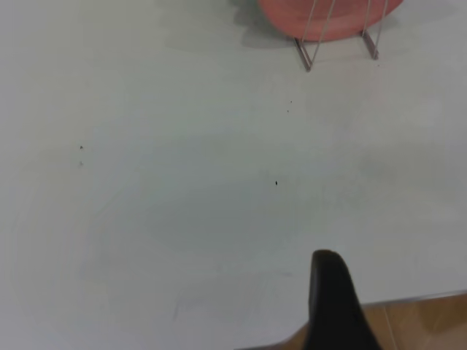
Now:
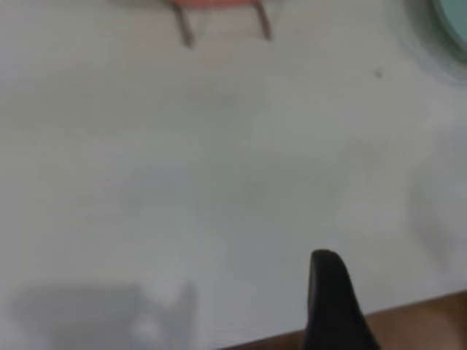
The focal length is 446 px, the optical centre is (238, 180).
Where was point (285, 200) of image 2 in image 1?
[404, 181]
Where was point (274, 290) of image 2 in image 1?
[402, 257]
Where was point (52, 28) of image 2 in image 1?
[206, 69]
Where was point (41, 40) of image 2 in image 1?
[200, 77]
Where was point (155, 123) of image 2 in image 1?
[284, 126]
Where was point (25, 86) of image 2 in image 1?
[189, 107]
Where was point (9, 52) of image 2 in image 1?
[178, 87]
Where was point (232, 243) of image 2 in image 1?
[357, 216]
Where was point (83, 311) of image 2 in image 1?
[235, 265]
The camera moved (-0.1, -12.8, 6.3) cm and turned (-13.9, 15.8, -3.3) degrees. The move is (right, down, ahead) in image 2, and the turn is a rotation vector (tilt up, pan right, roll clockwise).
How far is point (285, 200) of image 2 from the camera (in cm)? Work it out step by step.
Same point in image 1: (404, 181)
Lens distortion: small
With the camera's turn undone = (404, 181) rotated by (13.9, -15.8, 3.3) degrees = (279, 79)
Shift in y = 79 - 200 = -121 px
Pixels from centre = 79 - 180 = -101 px
Depth = (focal length × move down - pixels from centre × move ahead) / shift = (446 × (-12.8) - (-101) × 6.3) / (-121) = (-5708.8 - (-636.3)) / (-121) = -5072.5 / (-121) = 41.9 cm
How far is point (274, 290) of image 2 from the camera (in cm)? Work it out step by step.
Same point in image 1: (402, 257)
Lens distortion: small
With the camera's turn undone = (402, 257) rotated by (13.9, -15.8, 3.3) degrees = (269, 151)
Shift in y = 151 - 290 = -139 px
Pixels from centre = 151 - 180 = -29 px
Depth = (focal length × move down - pixels from centre × move ahead) / shift = (446 × (-12.8) - (-29) × 6.3) / (-139) = (-5708.8 - (-182.7)) / (-139) = -5526.1 / (-139) = 39.8 cm
